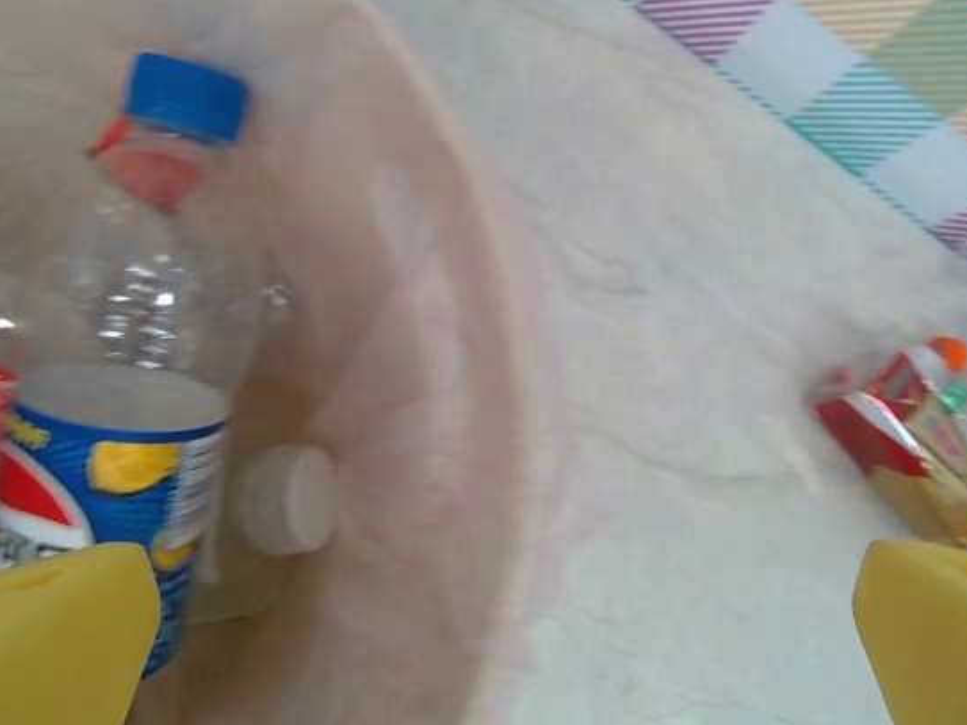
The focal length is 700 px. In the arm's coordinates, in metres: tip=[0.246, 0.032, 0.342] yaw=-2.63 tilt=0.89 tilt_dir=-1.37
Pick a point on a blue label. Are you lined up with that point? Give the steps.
Blue label: pixel (79, 485)
Going straight down, the gripper lands at: (325, 588)
Error right in the picture ≈ -0.072 m
Error up in the picture ≈ 0.025 m
Picture right, in the arm's axes = (cos(yaw), sin(yaw)) = (cos(-2.63), sin(-2.63)) = (-0.872, -0.490)
Picture up, in the arm's axes = (-sin(yaw), cos(yaw)) = (0.490, -0.872)
Move = error right × picture right + error up × picture up = -0.072 × (-0.872, -0.490) + 0.025 × (0.490, -0.872) = (0.075, 0.013) m
New position = tip + move = (0.246, 0.032) + (0.075, 0.013) = (0.321, 0.045) m
Length of the move = √(0.075² + 0.013²) = 0.076 m
Lined up (within 0.02 m)? 0.076 ≥ 0.02, so no
